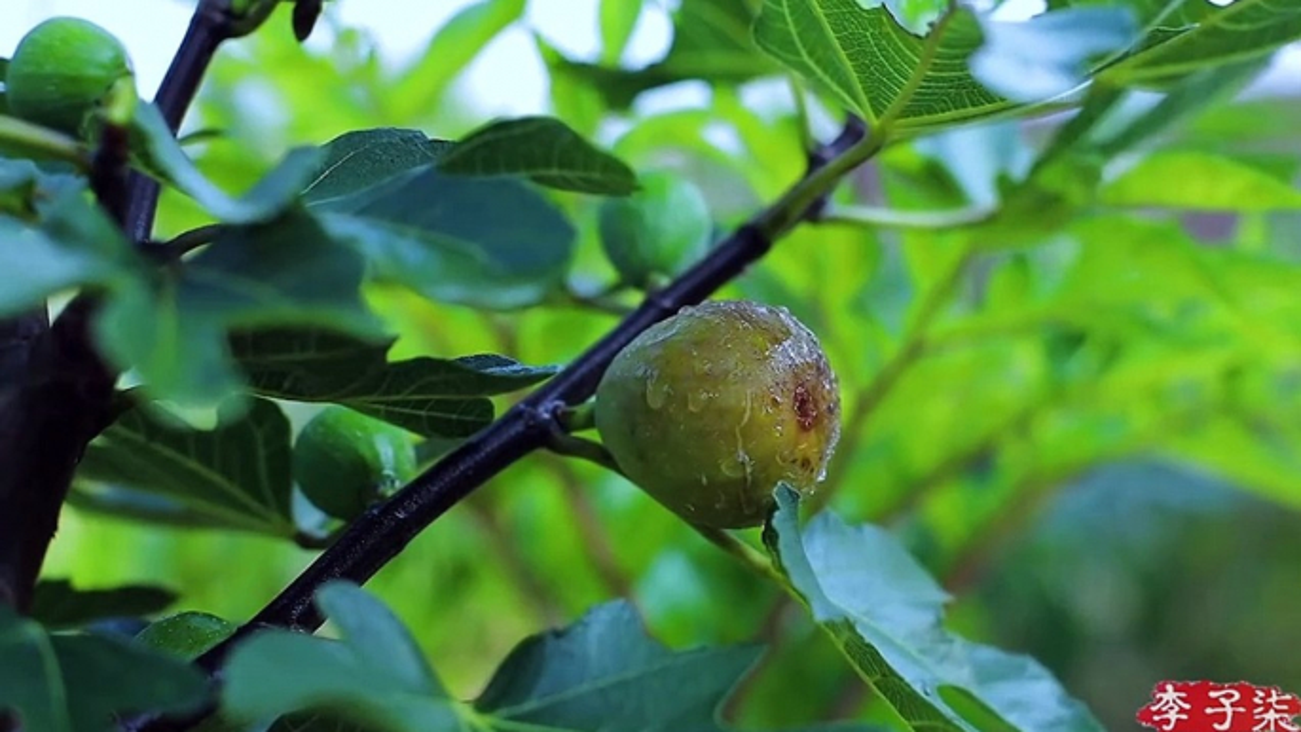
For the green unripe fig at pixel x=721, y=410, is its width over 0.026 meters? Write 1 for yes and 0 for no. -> 1
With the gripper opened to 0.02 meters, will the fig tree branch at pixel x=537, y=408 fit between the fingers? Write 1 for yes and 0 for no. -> 1
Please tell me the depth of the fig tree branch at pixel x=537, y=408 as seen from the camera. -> I'd estimate 0.446 meters.
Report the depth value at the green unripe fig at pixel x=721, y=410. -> It's about 0.411 meters away.
